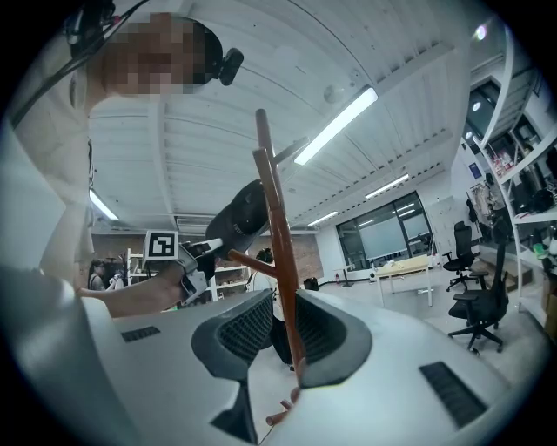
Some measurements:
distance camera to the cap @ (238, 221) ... 382 mm
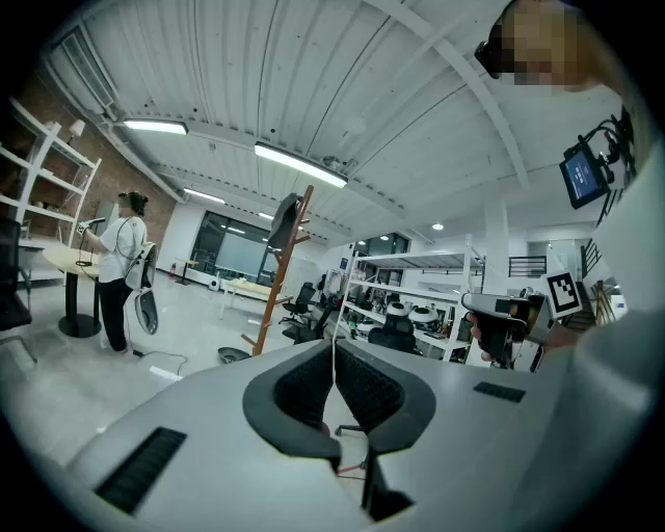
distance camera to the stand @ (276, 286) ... 671 mm
